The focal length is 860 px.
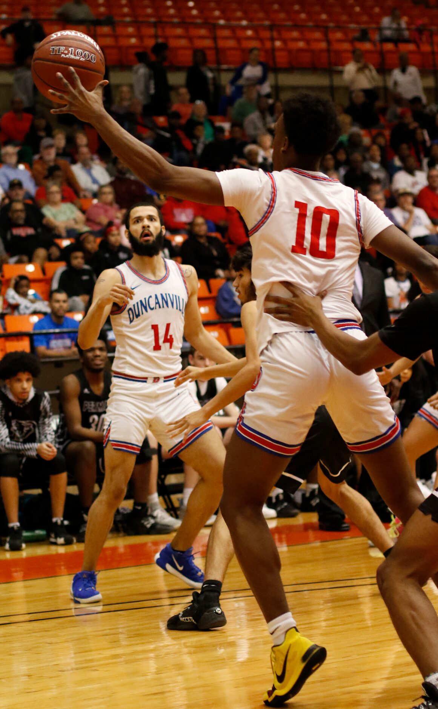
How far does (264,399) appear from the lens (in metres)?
3.21

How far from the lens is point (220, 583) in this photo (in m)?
4.55

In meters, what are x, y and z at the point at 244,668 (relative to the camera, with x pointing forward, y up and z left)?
(3.72, -1.36, -0.11)

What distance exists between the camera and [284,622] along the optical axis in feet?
10.4

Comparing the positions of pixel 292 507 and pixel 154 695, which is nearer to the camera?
pixel 154 695

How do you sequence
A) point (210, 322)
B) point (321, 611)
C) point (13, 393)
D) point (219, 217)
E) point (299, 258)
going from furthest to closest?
1. point (219, 217)
2. point (210, 322)
3. point (13, 393)
4. point (321, 611)
5. point (299, 258)

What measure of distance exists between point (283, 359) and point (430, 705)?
1.26 m

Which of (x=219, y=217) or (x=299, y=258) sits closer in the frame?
(x=299, y=258)

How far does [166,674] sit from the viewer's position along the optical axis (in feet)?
12.0

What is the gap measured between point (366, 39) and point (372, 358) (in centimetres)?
1715

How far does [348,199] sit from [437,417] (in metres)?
2.52

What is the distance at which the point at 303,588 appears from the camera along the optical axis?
5.23m

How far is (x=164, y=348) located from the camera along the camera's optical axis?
5480mm

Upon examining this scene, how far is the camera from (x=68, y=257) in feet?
34.4

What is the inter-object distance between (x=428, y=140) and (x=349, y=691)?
50.8 ft

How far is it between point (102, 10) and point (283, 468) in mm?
16292

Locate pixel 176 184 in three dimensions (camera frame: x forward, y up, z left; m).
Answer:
(3.10, 0.61, 0.15)

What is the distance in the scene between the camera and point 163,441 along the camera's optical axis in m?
5.34

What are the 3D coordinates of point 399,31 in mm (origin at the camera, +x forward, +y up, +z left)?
(19234, 7226, -4037)

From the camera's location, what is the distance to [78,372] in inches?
317

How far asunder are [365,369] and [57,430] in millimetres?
5486

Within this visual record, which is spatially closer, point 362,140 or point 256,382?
point 256,382

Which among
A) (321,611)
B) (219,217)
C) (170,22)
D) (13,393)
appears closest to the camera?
(321,611)
